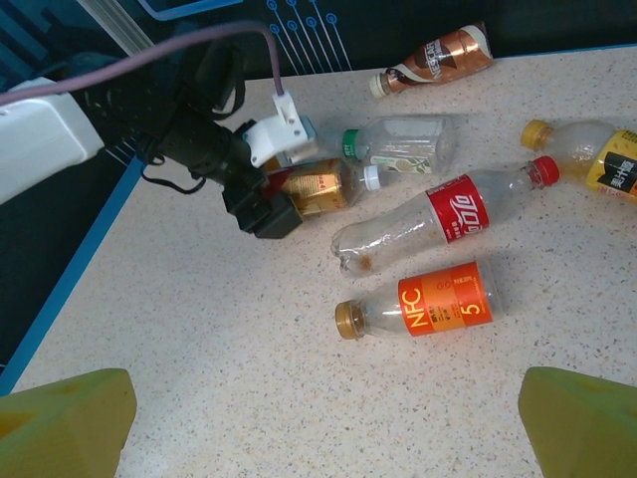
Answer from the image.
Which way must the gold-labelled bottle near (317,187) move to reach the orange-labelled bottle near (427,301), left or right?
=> right
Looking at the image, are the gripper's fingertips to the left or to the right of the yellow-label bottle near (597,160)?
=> left
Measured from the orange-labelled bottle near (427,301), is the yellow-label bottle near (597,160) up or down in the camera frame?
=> up
